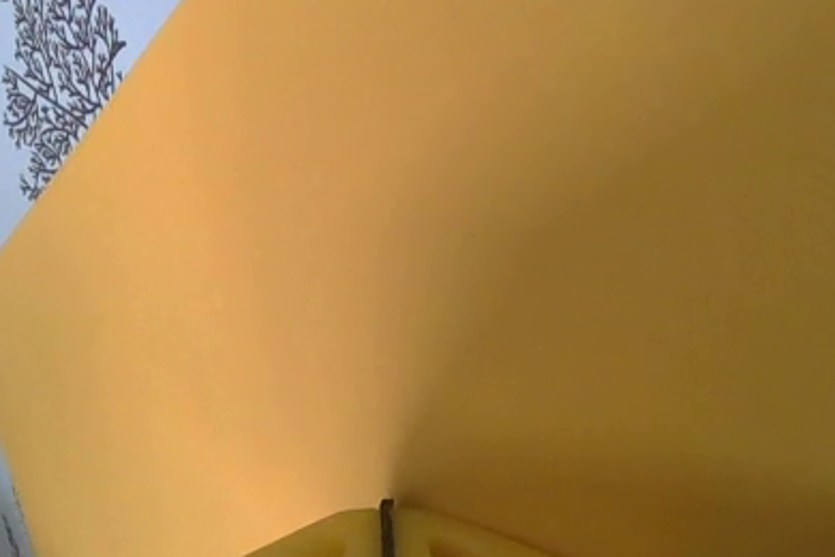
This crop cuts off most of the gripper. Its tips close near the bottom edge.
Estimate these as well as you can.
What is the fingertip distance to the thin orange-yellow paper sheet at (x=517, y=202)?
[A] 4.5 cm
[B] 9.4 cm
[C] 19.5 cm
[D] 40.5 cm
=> [A] 4.5 cm
